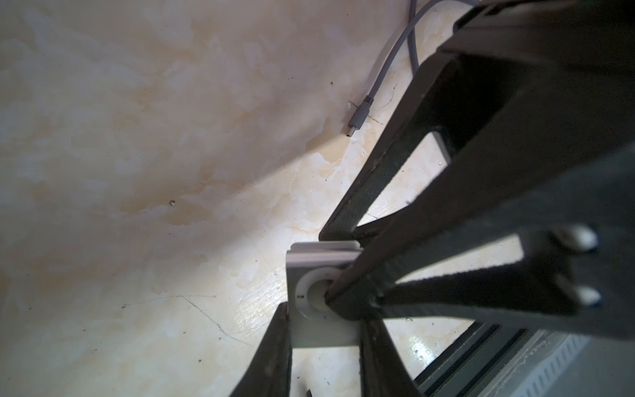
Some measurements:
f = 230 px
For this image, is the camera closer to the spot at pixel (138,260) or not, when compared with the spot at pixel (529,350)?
Yes.
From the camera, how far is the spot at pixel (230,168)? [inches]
6
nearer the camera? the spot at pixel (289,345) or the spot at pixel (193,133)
spot at pixel (289,345)
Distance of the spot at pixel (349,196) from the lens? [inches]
3
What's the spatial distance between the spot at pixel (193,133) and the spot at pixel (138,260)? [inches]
3
